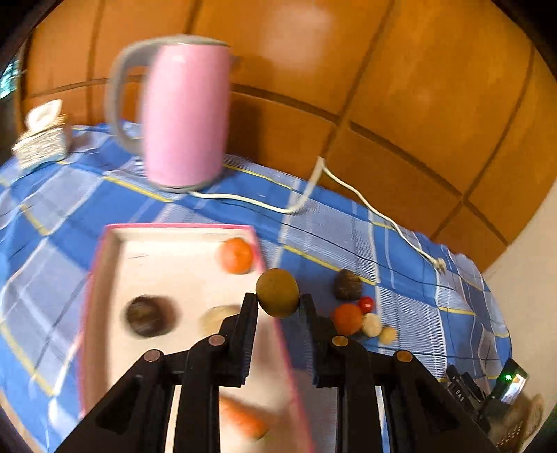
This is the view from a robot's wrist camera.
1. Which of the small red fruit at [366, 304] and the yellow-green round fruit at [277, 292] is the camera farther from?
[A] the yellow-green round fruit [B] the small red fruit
B
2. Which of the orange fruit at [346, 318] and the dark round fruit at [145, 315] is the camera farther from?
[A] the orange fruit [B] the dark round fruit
A
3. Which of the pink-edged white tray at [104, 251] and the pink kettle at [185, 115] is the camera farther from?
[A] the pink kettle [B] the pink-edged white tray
A
